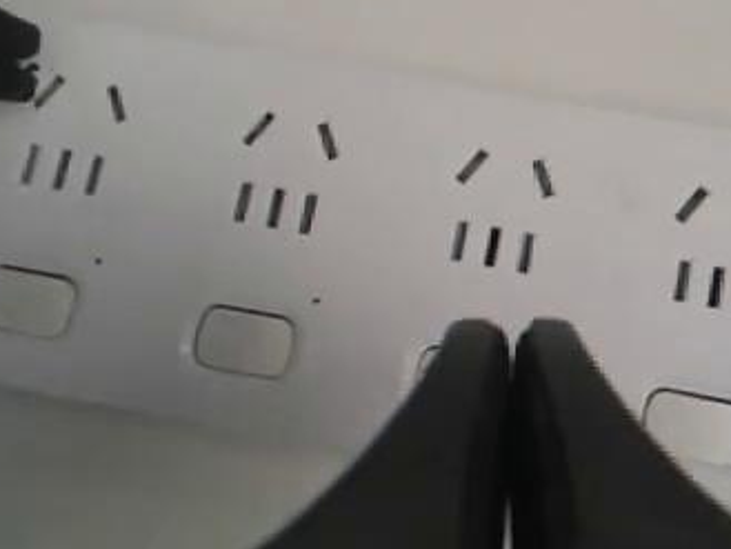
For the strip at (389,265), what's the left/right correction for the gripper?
Maybe 2.1 cm left.
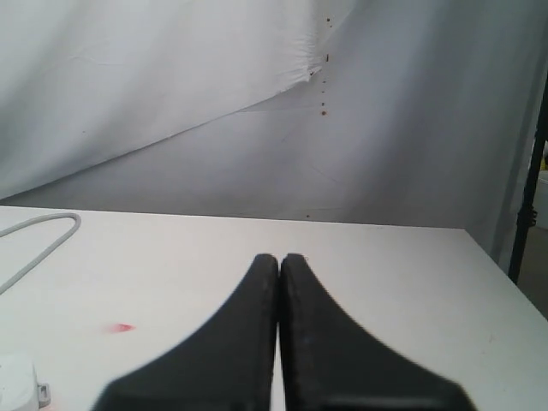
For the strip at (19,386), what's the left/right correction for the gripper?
Maybe 19.5 cm left.
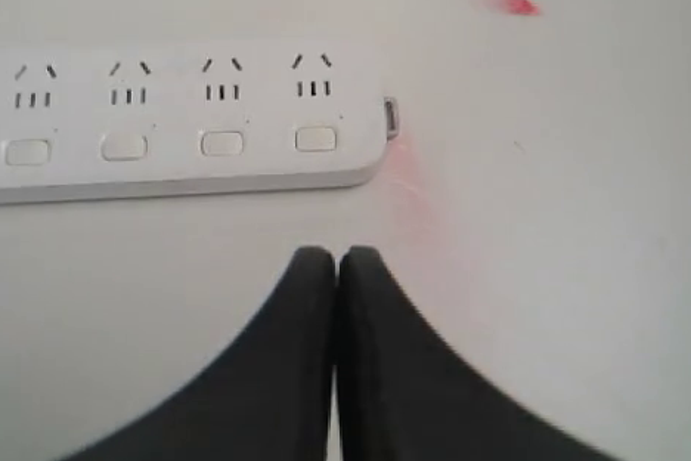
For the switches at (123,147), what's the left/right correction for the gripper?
Maybe 8.9 cm left.
